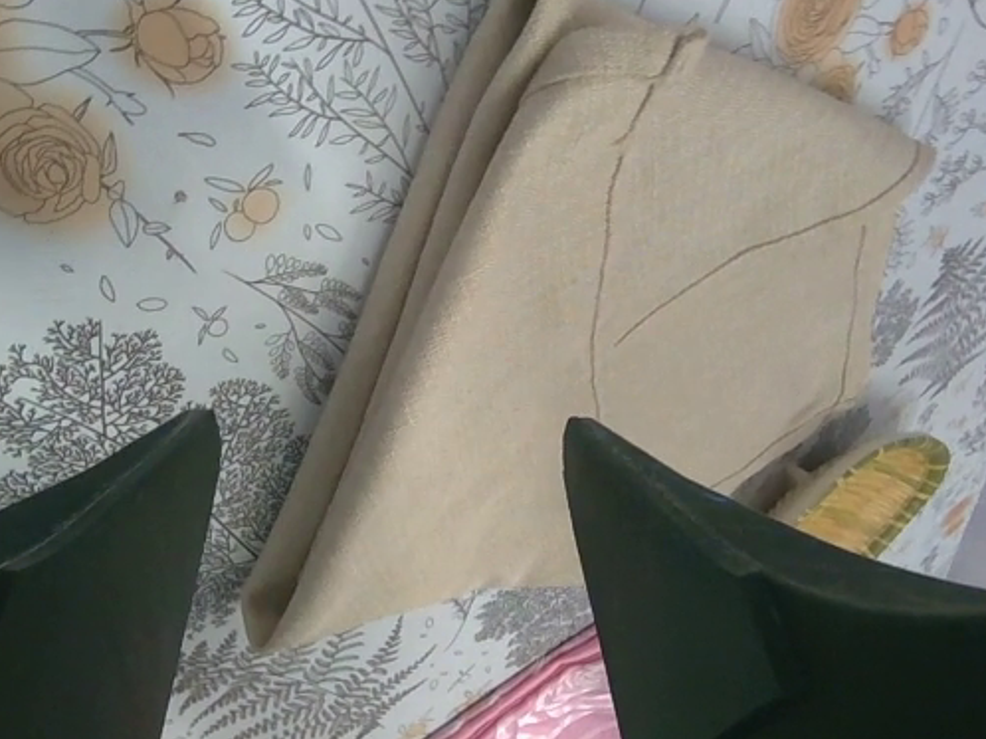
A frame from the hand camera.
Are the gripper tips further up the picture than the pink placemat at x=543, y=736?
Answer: yes
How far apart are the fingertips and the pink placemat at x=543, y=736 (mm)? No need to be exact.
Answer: 436 mm
